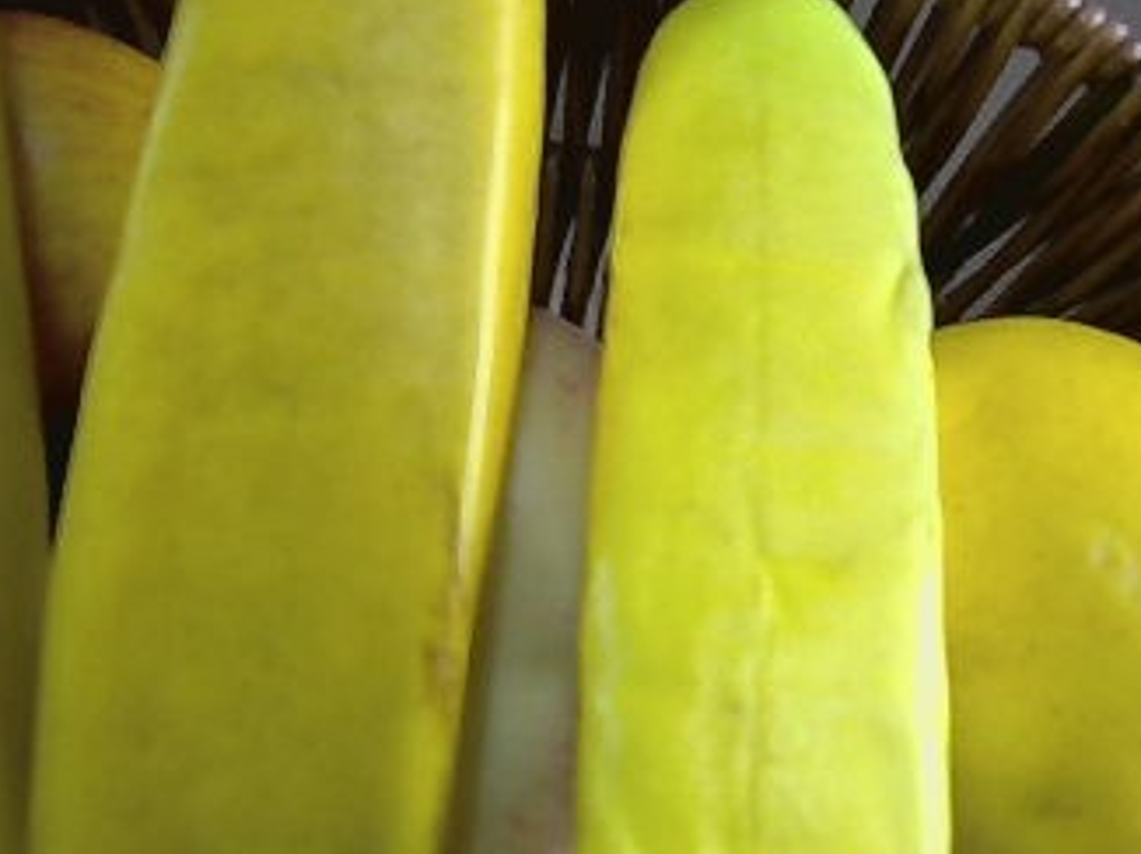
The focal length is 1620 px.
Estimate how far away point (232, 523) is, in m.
0.143
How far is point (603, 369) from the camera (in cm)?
15.9
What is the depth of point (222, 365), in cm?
14.5
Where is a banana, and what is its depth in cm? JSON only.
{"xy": [313, 330], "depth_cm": 14.5}
